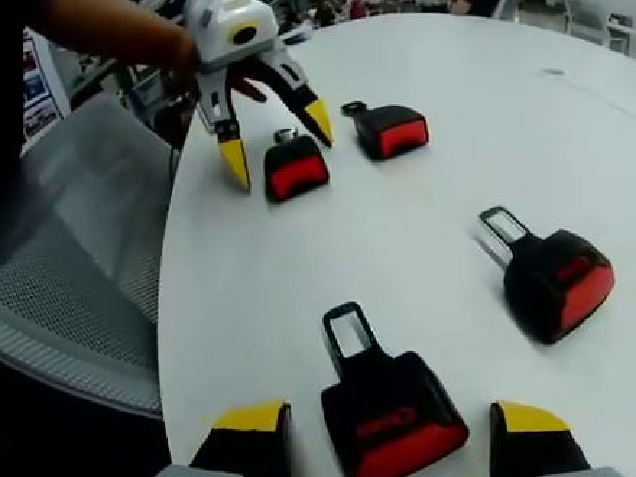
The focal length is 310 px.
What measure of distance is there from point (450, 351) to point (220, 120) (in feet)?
0.87

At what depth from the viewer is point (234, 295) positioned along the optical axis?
0.645 feet

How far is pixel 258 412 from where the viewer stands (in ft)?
0.31

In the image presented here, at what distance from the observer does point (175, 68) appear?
0.28 metres

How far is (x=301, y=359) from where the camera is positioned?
14.8cm

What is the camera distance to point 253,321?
17.6 centimetres

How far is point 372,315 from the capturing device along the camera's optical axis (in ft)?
0.50

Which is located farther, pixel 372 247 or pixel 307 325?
pixel 372 247

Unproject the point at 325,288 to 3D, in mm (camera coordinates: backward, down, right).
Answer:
(-175, 29, 4)

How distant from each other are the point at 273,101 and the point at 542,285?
0.51m

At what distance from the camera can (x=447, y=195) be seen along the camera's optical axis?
0.649 ft

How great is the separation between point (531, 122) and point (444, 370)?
27.3 cm

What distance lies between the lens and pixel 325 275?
182mm

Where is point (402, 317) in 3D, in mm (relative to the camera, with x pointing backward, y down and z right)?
(-146, 40, 42)

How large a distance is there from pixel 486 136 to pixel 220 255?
0.25 metres

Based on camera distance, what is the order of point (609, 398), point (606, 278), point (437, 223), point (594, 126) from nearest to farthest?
point (609, 398) → point (606, 278) → point (437, 223) → point (594, 126)

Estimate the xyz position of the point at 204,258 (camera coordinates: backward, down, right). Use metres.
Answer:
(-0.239, 0.014, -0.094)

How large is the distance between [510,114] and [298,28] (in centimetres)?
130.5

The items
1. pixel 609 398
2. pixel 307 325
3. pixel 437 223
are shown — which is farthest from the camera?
pixel 437 223

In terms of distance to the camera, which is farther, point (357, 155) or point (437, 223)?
point (357, 155)

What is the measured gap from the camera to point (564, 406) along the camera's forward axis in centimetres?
8.3

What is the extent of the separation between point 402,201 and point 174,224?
0.769 ft

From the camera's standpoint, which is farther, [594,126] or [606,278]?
[594,126]
